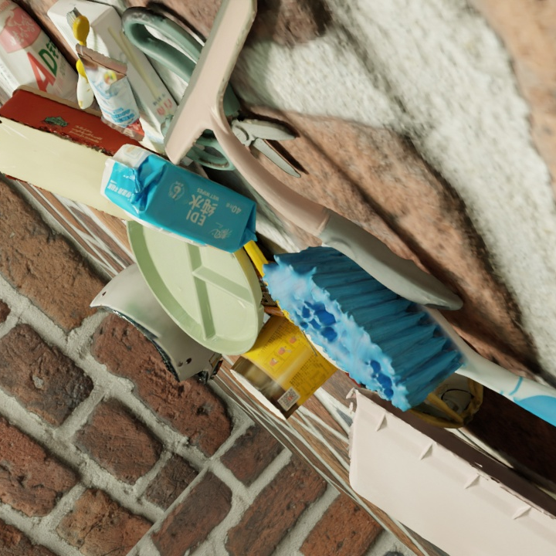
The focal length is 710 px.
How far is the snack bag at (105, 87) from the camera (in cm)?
58.3
